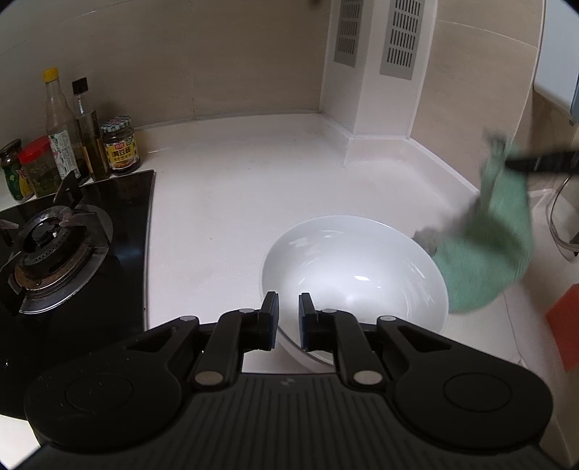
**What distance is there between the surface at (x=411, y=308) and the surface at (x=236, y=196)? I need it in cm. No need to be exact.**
Just about 29 centimetres.

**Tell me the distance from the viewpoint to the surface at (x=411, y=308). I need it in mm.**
The depth is 238 millimetres.

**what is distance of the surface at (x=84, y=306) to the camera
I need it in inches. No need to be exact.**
Estimated at 9 inches.

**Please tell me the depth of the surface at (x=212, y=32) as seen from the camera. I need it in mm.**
About 383 millimetres from the camera.

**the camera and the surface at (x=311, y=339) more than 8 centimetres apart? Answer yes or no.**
Yes

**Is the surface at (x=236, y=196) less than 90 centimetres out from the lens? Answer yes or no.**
Yes

